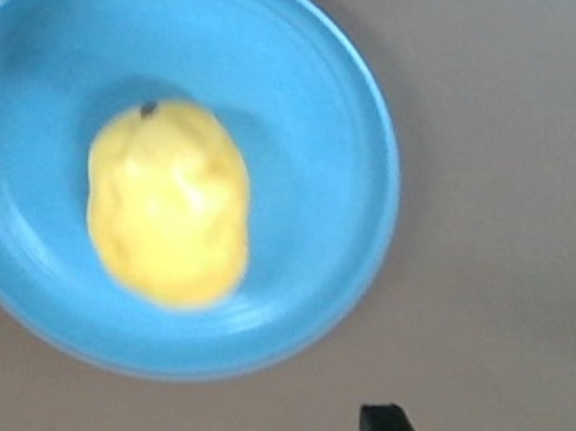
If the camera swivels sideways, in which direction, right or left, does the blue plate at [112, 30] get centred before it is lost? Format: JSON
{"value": "left"}

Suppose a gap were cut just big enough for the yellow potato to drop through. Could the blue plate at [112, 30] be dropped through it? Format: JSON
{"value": "no"}

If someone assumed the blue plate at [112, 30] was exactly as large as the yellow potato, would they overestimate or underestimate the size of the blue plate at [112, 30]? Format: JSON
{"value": "underestimate"}

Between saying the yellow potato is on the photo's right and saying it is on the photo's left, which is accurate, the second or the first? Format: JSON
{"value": "the second"}

